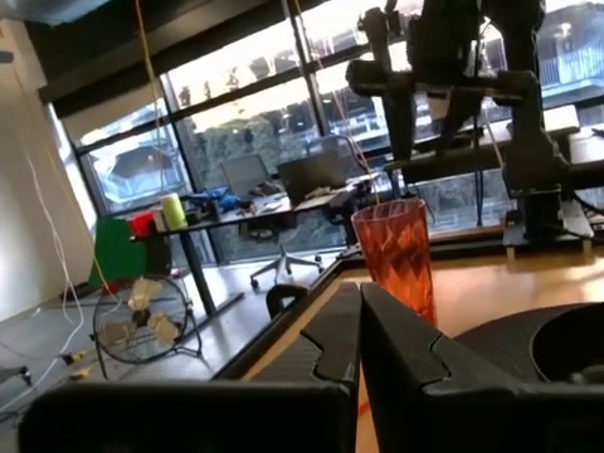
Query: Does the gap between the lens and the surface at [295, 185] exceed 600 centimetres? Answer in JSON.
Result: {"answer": false}
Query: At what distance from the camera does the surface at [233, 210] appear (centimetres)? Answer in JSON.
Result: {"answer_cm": 266.7}
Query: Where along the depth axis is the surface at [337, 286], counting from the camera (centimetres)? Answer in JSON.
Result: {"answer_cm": 73.1}
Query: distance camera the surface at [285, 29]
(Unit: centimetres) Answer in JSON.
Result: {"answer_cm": 349.2}
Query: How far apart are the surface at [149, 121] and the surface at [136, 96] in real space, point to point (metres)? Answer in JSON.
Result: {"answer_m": 0.289}
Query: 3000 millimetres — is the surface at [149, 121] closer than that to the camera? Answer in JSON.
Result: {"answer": false}
